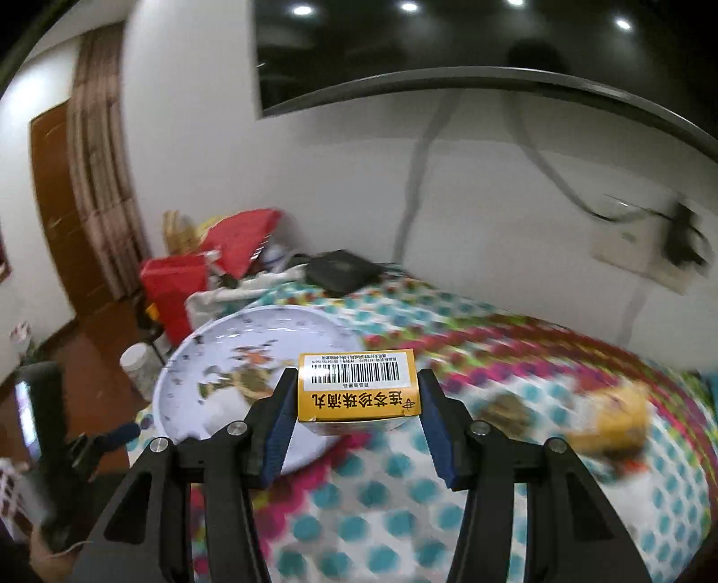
<question>Pixel column 237, row 333 farther than pixel column 537, row 169 by? Use a full sentence.</question>
<answer>Along the optical axis, pixel column 237, row 333 is offset behind pixel column 537, row 169 by 10.6 cm.</answer>
<question>How much distance separates the camera from pixel column 299, row 404? Use a full sentence.</question>
<answer>By my estimate, pixel column 299, row 404 is 10.2 cm from the camera.</answer>
<question>Estimate the distance between the camera and pixel column 277, row 125. Use a full sentence.</question>
<answer>Pixel column 277, row 125 lies at roughly 46.5 cm from the camera.</answer>
<question>Find the depth of pixel column 501, row 315. Use a full sentence.</question>
<answer>The estimated depth of pixel column 501, row 315 from the camera is 36.3 cm.</answer>
<question>If I'm looking through this camera, how far away is pixel column 370, row 536? Use a full sentence.</question>
<answer>The picture puts pixel column 370, row 536 at a depth of 15.3 cm.</answer>
<question>Can you measure pixel column 277, row 125 to pixel column 182, row 237? Reply in plain English.</question>
<answer>Straight-line distance, pixel column 277, row 125 to pixel column 182, row 237: 29.7 cm.</answer>
<question>Are the camera and pixel column 182, row 237 separated by more than 80 cm?</question>
<answer>No</answer>
